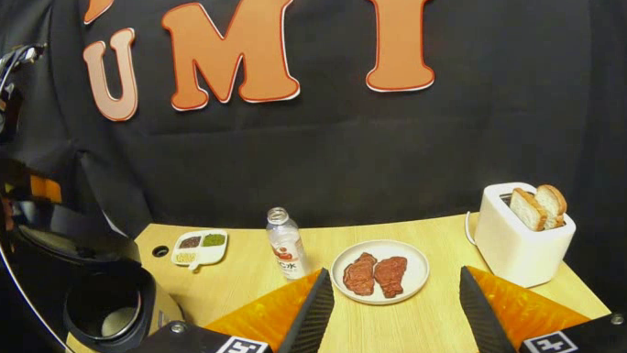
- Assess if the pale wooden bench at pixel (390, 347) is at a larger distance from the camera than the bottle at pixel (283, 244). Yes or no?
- No.
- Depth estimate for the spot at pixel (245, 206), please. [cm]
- Roughly 81 cm.
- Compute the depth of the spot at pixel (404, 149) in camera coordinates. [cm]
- Roughly 67 cm.
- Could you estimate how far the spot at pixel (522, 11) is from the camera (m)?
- Roughly 0.46 m.
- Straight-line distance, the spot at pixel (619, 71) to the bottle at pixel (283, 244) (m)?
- Roughly 0.91 m.
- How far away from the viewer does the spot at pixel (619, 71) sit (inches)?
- Roughly 15 in.
